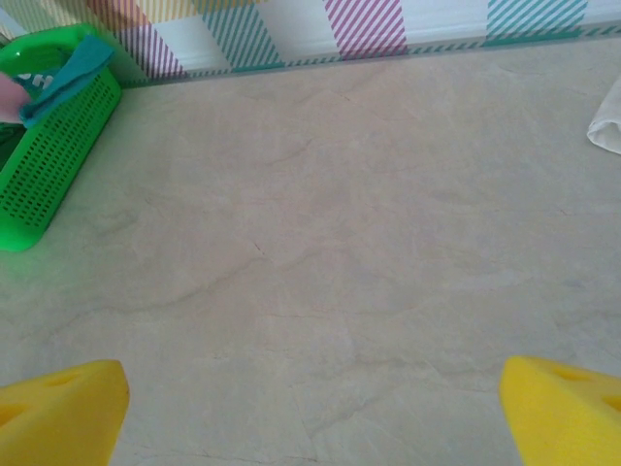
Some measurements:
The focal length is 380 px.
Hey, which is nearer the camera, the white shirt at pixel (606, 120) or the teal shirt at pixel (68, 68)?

The white shirt

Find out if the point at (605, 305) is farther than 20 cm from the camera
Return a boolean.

True

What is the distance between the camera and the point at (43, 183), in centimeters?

51.1 cm

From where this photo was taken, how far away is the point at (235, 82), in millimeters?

536 mm

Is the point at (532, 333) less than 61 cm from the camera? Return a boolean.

True

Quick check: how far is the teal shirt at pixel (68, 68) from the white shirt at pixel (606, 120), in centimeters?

61.3 cm

